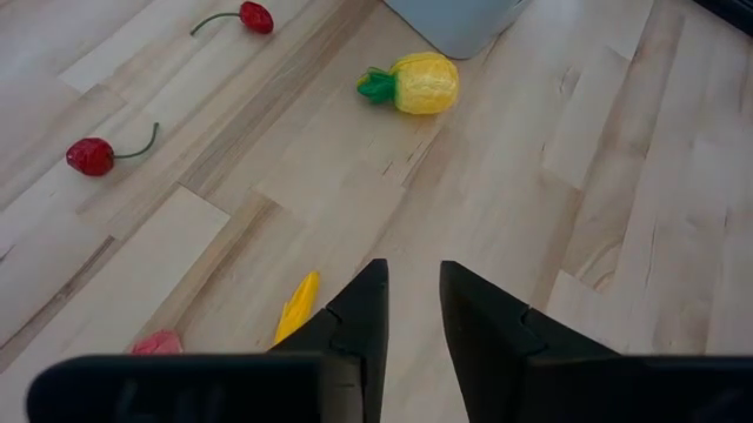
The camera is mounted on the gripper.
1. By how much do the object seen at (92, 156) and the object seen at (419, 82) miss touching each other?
Approx. 14.8 centimetres
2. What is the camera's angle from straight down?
Approx. 24 deg
